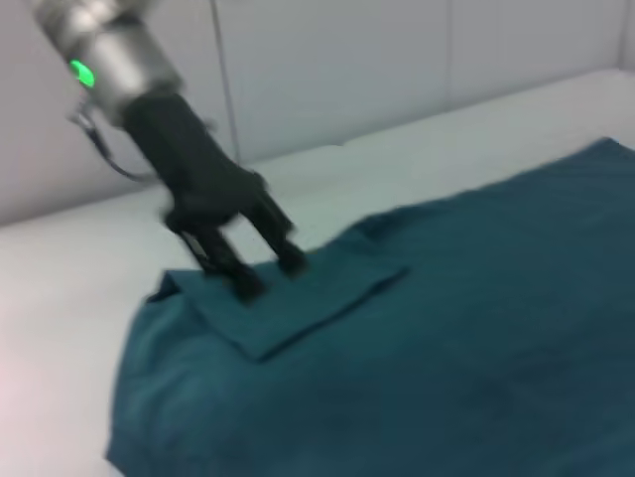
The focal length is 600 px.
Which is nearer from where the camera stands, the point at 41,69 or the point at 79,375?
the point at 79,375

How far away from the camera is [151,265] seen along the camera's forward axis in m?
0.655

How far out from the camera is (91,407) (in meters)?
0.472

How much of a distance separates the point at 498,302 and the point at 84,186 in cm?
56.3

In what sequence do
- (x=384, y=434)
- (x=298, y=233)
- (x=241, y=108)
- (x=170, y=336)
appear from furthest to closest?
(x=241, y=108) > (x=298, y=233) > (x=170, y=336) > (x=384, y=434)

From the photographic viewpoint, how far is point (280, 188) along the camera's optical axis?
80.4cm

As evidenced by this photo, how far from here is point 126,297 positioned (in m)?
0.604

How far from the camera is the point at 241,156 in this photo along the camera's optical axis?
87.5cm

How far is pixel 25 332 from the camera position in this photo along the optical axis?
0.569 metres

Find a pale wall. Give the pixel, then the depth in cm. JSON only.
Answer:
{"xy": [327, 61], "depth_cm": 86.9}

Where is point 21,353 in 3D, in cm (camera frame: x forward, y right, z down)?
(54.1, -27.0, 10.1)

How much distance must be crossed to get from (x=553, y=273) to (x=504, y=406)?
0.180 meters

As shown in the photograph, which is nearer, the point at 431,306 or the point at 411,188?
the point at 431,306

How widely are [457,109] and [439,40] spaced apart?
4.97 inches

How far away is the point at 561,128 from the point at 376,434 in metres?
0.631

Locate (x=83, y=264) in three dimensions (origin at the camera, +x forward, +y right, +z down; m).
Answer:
(0.671, -0.266, 0.028)

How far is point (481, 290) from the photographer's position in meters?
0.544

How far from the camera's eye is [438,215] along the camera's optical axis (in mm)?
688
